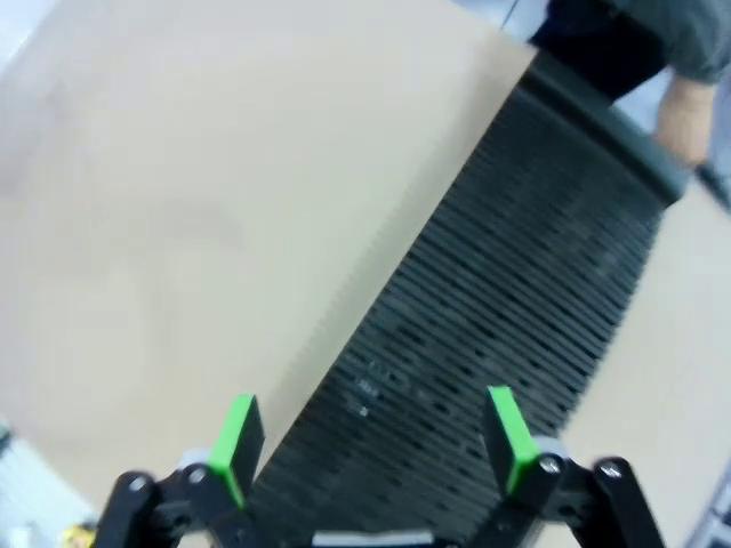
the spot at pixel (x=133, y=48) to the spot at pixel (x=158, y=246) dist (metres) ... 0.214
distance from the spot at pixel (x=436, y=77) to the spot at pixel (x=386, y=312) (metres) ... 0.206
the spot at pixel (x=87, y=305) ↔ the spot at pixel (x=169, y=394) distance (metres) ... 0.104
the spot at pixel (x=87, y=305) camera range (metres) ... 0.286
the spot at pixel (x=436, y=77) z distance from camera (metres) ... 0.318
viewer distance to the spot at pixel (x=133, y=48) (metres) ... 0.313
